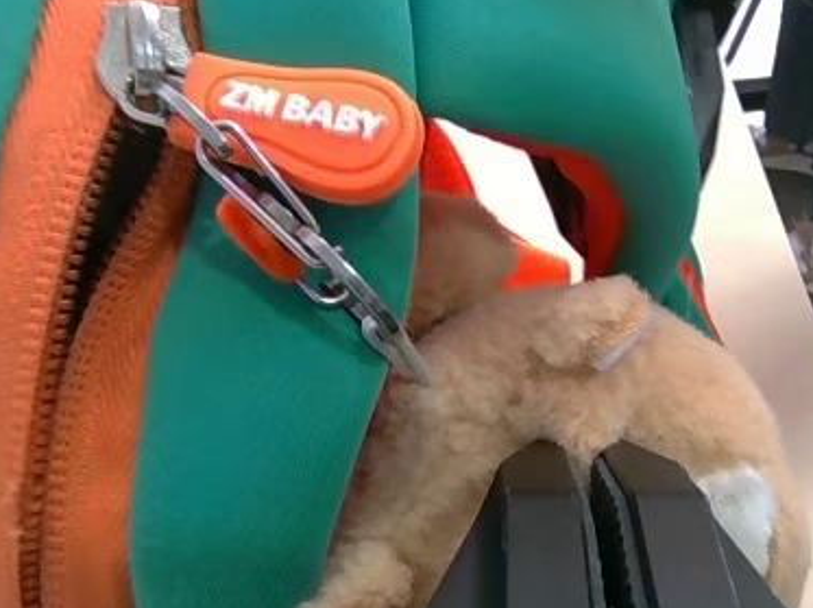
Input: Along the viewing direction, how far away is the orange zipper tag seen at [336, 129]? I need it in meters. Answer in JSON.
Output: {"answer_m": 0.087}
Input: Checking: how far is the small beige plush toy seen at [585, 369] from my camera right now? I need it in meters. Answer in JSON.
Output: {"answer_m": 0.102}
